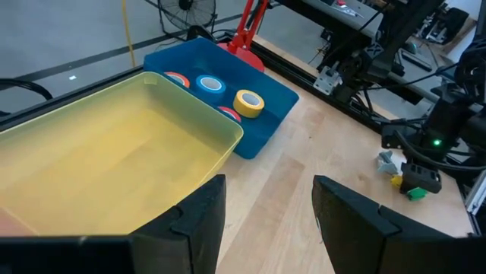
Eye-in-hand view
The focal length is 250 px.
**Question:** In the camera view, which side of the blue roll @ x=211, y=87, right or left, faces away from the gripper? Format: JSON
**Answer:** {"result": "left"}

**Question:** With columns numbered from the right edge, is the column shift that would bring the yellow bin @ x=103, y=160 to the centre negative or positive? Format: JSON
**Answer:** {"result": "negative"}

